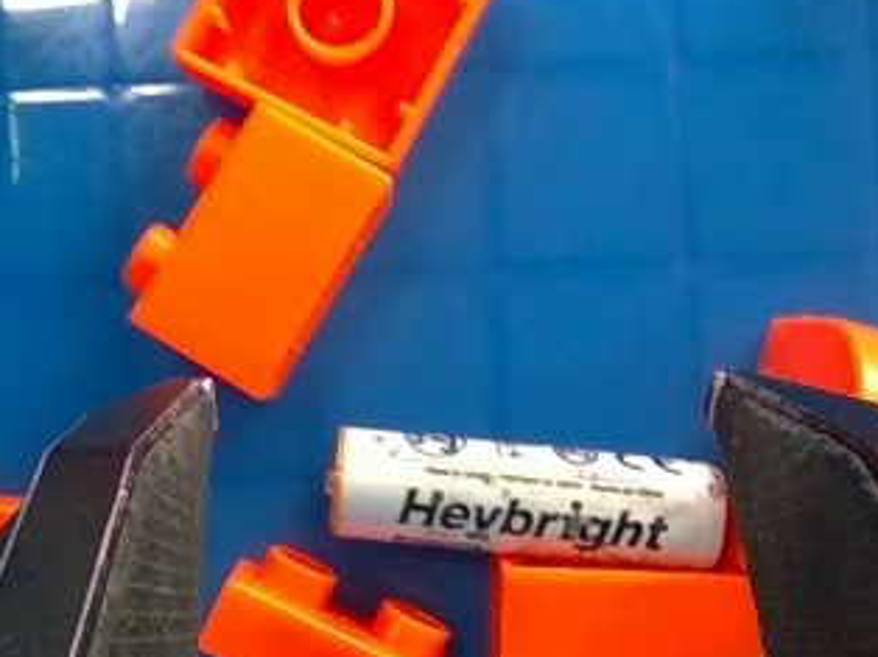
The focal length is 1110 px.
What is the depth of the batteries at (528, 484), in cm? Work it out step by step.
Real size ≈ 1.3 cm
Endpoints: (522, 554), (532, 445)
Size in the image = √((532 - 522)² + (554 - 445)²) = 109 px
Distance = focal length · real size / size in the image = 1110 · 1.3 / 109 = 13.2 cm
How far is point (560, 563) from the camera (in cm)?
13.6
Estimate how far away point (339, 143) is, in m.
0.13
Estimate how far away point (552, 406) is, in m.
0.15
